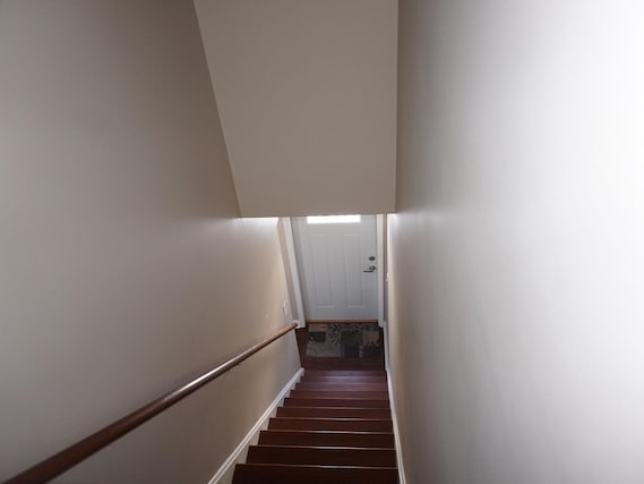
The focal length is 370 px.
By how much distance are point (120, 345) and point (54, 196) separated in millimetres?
543

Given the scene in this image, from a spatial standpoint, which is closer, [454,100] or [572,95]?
[572,95]

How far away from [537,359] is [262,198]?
2.27 metres

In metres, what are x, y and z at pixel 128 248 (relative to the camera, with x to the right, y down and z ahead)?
(-0.68, 0.02, 1.31)

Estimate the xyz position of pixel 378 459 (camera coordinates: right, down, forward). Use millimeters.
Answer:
(377, 1447, 2447)

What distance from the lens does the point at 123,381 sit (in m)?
1.28

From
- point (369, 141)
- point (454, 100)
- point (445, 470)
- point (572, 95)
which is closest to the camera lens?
point (572, 95)

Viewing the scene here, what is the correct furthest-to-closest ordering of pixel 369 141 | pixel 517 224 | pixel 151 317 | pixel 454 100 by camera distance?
pixel 369 141, pixel 151 317, pixel 454 100, pixel 517 224

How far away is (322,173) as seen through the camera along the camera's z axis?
8.14ft

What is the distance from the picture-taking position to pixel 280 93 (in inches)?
86.5

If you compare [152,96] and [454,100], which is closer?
[454,100]

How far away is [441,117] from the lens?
87 cm

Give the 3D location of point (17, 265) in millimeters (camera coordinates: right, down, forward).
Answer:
(-729, 57, 888)

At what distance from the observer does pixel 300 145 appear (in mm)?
2375

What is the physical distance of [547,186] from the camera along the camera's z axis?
0.39m

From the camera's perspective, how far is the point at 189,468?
5.59 feet

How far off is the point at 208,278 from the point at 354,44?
1498 mm

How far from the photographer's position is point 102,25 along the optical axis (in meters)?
1.20

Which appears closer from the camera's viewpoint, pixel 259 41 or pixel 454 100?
pixel 454 100

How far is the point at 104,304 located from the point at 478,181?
3.79 ft

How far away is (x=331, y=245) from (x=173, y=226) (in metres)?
2.98

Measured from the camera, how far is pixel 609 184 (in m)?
0.29

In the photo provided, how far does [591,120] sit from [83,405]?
136 cm
